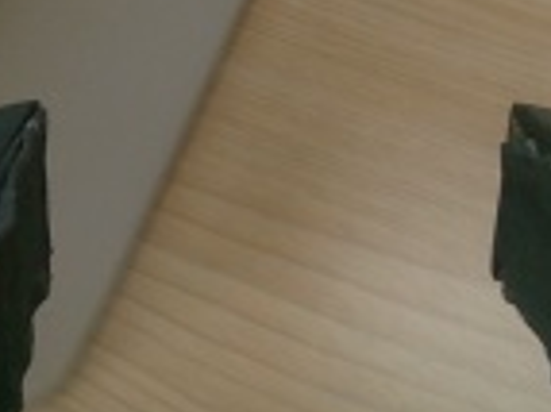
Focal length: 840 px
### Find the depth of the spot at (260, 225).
25.2 centimetres

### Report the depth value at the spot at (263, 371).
23.5 centimetres

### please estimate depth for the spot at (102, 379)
24.8 centimetres

